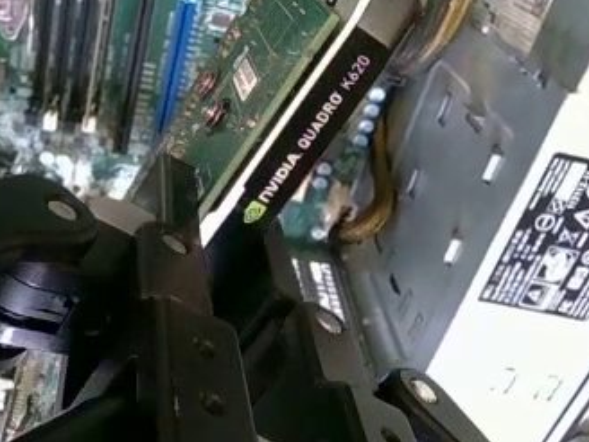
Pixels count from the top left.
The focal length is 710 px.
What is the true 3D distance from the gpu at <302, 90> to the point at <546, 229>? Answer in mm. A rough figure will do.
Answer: around 172 mm
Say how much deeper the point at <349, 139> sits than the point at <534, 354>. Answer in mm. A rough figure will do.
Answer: around 99 mm
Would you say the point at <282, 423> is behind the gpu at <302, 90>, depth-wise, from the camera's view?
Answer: nope
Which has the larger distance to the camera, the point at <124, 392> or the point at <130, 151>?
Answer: the point at <130, 151>
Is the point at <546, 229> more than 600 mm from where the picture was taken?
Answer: nope
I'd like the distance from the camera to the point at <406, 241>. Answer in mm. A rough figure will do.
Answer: around 354 mm
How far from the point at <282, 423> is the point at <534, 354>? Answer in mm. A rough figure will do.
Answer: around 223 mm
